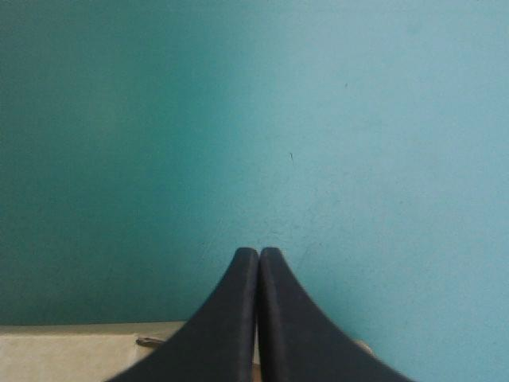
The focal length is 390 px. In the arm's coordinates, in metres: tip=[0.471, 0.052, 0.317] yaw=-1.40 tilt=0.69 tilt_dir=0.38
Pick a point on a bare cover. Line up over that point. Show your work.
Bare cover: pixel (318, 119)
Spot straight below the gripper: (297, 291)
Gap right in the image ≈ 0.023 m
Gap up in the image ≈ 0.160 m
Image right, in the arm's axes = (cos(yaw), sin(yaw)) = (cos(-1.40), sin(-1.40)) = (0.170, -0.985)
Image up, in the arm's axes = (-sin(yaw), cos(yaw)) = (0.985, 0.170)
Move = gap right · image right + gap up · image up = 0.023 · (0.170, -0.985) + 0.160 · (0.985, 0.170) = (0.162, 0.005) m
New position = tip + move = (0.471, 0.052) + (0.162, 0.005) = (0.633, 0.057) m
Length of the move = √(0.162² + 0.005²) = 0.162 m
Lined up before the move (within 0.02 m)? 0.162 ≥ 0.02, so no
